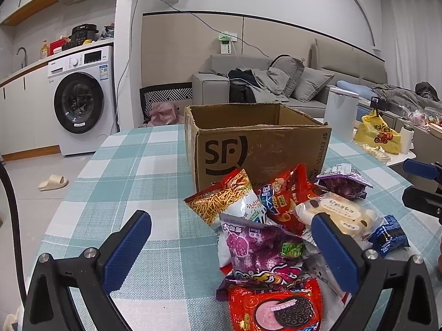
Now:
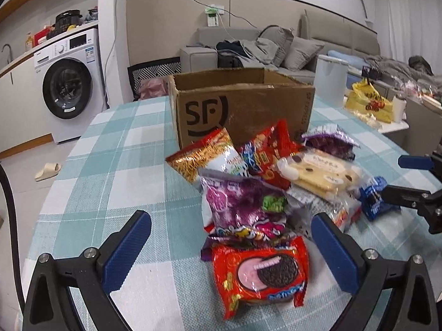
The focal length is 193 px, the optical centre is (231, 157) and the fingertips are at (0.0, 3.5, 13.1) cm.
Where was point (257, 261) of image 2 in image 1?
[274, 303]
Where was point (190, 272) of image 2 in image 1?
[205, 310]
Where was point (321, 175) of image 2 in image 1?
[337, 221]
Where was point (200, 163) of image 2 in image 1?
[220, 206]
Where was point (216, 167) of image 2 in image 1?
[236, 212]
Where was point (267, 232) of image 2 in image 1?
[284, 276]
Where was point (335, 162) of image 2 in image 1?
[350, 206]
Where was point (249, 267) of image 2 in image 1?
[266, 309]
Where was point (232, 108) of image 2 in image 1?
[251, 148]
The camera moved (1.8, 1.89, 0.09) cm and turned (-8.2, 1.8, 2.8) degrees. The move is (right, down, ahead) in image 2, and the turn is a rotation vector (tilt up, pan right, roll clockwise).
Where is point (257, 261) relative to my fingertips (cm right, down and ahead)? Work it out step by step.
Same point in image 1: (274, 303)
Lens distortion: too large to triangulate
Depth ≈ 15.4 cm
Right of the camera ≈ 2.4 cm
Down from the camera ≈ 9.4 cm
From the fingertips = (right, down, depth) − fingertips = (2.4, 9.4, 15.4) − (0.0, 3.5, 13.1) = (2.4, 5.9, 2.3) cm
If I closed now, would that point be between the fingertips? no
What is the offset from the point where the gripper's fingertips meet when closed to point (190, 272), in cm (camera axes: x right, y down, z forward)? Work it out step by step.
Same point in image 1: (205, 310)
Lens distortion: too large to triangulate
Depth ≈ 17.4 cm
Right of the camera ≈ -4.3 cm
Down from the camera ≈ 12.2 cm
From the fingertips = (right, down, depth) − fingertips = (-4.3, 12.2, 17.4) − (0.0, 3.5, 13.1) = (-4.3, 8.7, 4.3) cm
If I closed now, would that point be between the fingertips? no
